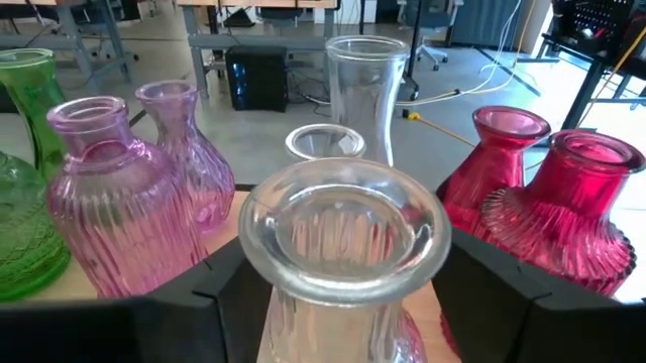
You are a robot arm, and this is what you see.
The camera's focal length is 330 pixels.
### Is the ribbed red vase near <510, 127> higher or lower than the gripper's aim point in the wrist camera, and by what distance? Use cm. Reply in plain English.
That's 1.6 cm up, gripper frame.

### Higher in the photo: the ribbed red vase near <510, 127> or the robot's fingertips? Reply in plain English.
In the photo, the ribbed red vase near <510, 127> appears higher than the robot's fingertips.

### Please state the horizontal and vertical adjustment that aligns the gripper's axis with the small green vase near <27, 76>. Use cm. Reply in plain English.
19.3 cm left and 4.5 cm up to line up with the small green vase near <27, 76>.

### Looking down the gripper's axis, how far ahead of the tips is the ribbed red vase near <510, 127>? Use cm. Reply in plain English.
Looks like 9.8 cm.

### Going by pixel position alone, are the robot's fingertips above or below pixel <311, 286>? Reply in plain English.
The robot's fingertips appear above pixel <311, 286> in the picture.

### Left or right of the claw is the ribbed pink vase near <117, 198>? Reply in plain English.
Left, judging by the image.

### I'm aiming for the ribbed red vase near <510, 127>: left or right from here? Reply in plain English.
My answer: right.

